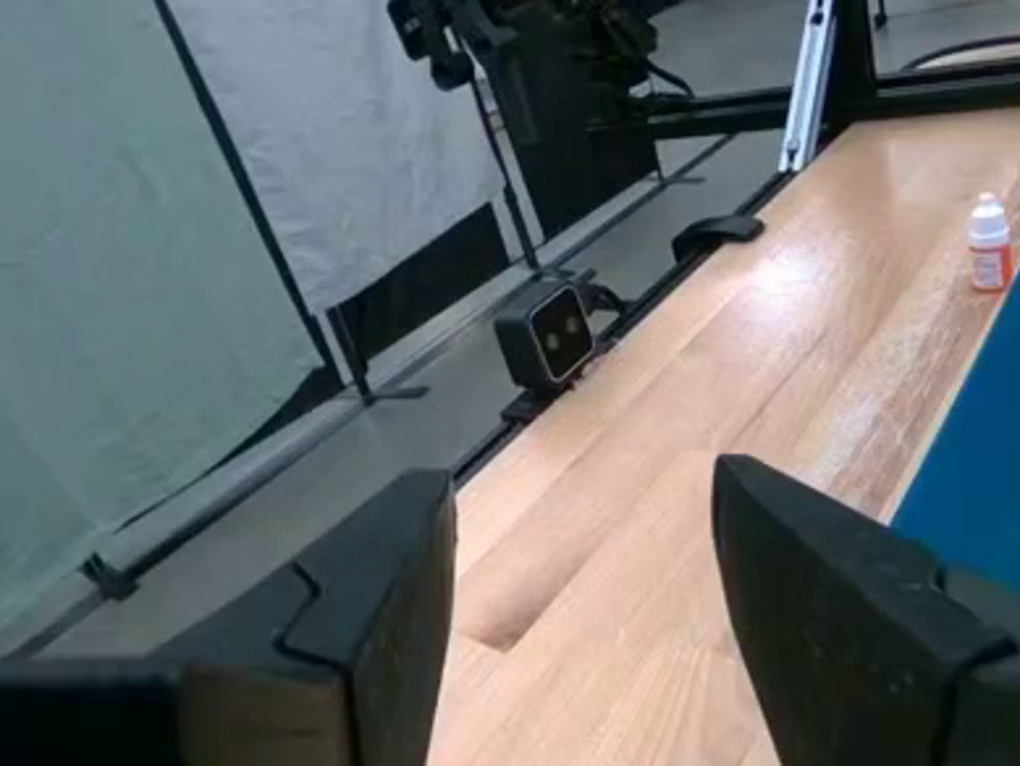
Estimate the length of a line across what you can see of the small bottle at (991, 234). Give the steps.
Physical size ≈ 4.8 cm
Edge pixels: (991, 195), (991, 289)
Size in pixels = 289 − 195 = 94 px
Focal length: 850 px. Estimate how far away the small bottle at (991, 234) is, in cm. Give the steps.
Depth = focal length × physical size ÷ size in pixels = 850 × 4.8 ÷ 94 = 43.4 cm
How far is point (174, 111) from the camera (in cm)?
162.4
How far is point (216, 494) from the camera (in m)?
1.748
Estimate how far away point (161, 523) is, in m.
1.676
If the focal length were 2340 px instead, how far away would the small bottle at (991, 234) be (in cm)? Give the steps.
Depth = focal length × physical size ÷ size in pixels = 2340 × 4.8 ÷ 94 = 119.5 cm
